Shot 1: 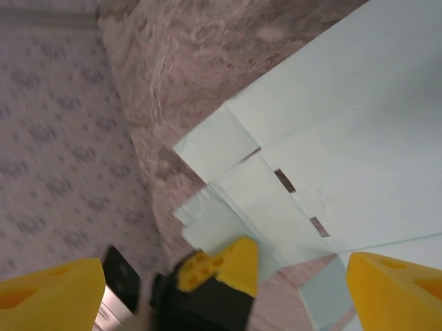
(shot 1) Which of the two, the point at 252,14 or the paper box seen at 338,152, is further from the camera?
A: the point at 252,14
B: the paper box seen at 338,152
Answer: A
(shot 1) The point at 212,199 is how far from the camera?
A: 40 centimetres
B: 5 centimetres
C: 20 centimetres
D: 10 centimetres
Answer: C
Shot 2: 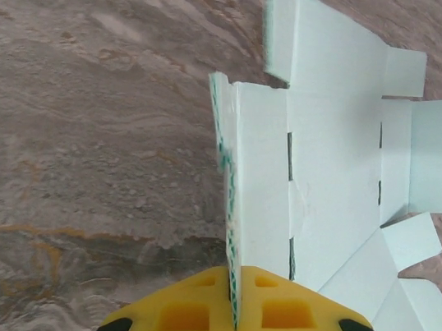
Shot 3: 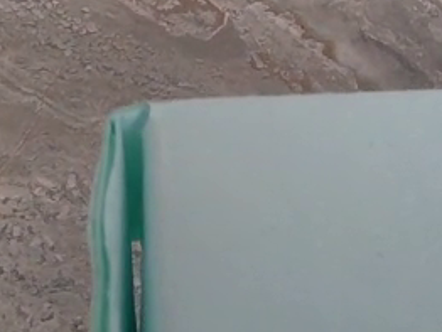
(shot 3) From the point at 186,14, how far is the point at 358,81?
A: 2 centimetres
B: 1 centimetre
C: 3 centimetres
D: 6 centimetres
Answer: D
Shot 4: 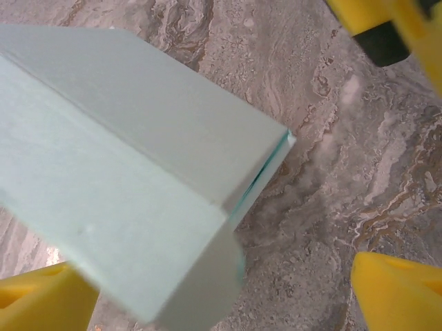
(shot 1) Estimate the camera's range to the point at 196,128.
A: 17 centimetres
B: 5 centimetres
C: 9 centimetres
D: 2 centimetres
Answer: A
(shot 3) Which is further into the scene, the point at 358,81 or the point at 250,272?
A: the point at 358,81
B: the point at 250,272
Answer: A
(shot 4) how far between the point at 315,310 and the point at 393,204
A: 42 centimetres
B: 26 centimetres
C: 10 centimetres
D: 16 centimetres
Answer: C
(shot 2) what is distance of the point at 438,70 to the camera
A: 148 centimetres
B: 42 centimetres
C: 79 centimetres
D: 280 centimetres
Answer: B
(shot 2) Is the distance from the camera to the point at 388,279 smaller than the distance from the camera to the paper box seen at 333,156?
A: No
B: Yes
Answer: A
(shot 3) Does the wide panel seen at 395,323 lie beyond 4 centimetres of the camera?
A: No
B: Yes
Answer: B
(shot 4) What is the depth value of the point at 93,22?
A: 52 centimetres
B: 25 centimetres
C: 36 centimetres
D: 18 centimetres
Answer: B
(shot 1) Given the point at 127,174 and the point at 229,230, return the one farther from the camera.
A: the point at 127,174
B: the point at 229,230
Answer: A
